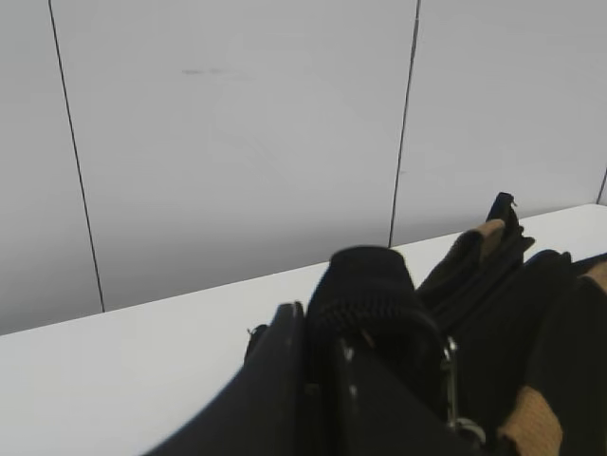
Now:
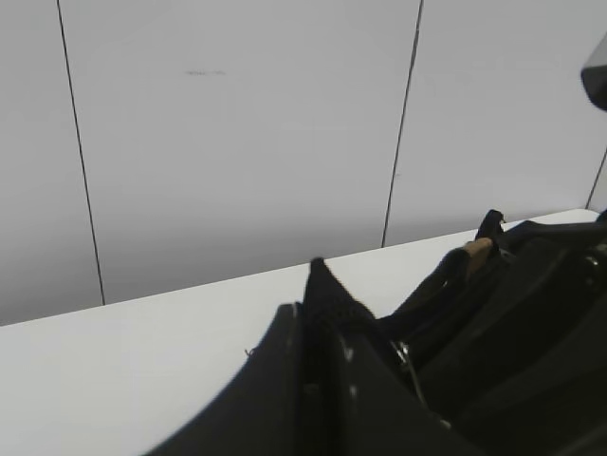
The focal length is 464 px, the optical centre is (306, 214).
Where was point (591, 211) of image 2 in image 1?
[602, 206]
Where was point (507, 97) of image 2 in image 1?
[511, 89]
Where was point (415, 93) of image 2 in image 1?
[417, 87]
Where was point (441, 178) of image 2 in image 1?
[447, 174]
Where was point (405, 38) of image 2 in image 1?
[404, 31]
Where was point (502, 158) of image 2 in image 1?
[508, 152]
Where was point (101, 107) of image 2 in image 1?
[96, 109]
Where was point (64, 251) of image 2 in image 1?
[61, 259]
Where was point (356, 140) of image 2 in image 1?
[357, 137]
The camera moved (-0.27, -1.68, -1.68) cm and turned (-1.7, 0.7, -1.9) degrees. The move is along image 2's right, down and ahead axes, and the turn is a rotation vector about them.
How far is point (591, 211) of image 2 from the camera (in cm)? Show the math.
Same point in image 1: (602, 206)
Lens distortion: small
Corrected for the turn = (602, 206) rotated by (1.7, -0.7, 1.9) degrees = (595, 202)
Parallax in y = 202 − 211 = -9 px, too small to triangulate
Depth ≈ 84.5 cm
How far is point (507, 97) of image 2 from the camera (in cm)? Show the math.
Same point in image 1: (511, 89)
Lens distortion: small
Corrected for the turn = (511, 89) rotated by (1.7, -0.7, 1.9) degrees = (510, 82)
Parallax in y = 82 − 97 = -15 px
Pixels from centre = 82 − 214 = -132 px
Depth = (focal length × move down − pixels from centre × move ahead) / parallax = (464 × (-1.68) − (-132) × (-1.68)) / (-15) = (-779.52 − 221.76) / (-15) = -1001.28 / (-15) = 66.8 cm
